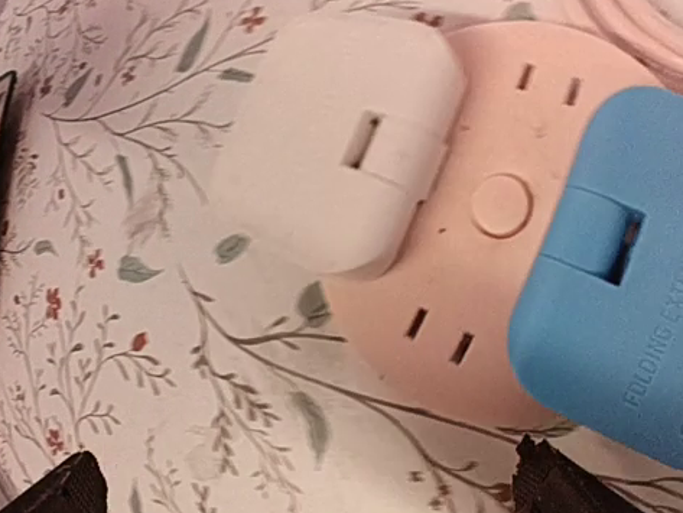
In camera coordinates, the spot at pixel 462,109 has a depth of 119 millimeters.
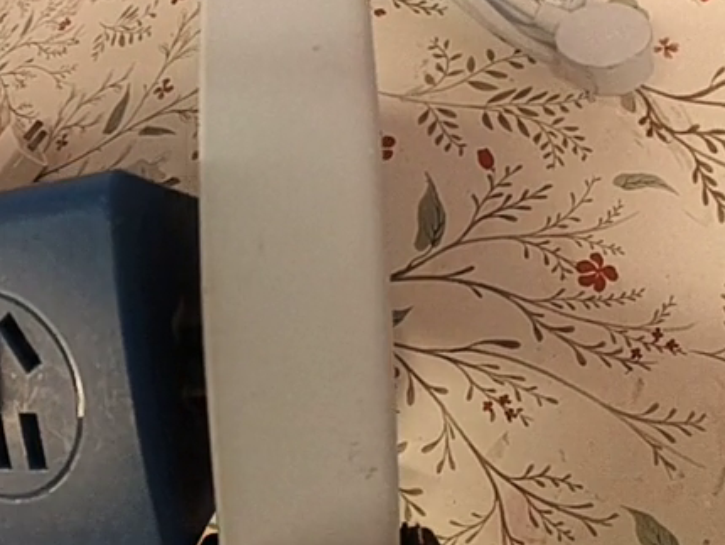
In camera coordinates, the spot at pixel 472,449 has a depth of 192 millimeters.
